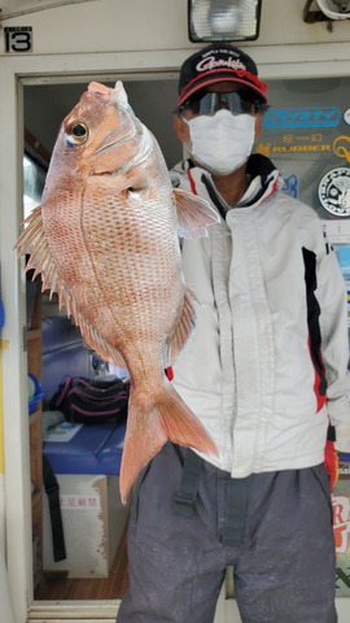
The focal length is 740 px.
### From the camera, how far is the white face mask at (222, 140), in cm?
150.5 cm

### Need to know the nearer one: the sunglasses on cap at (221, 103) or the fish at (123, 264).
The fish

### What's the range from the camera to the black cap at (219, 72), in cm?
154.6 cm

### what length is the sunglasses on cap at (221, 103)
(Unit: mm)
167 mm

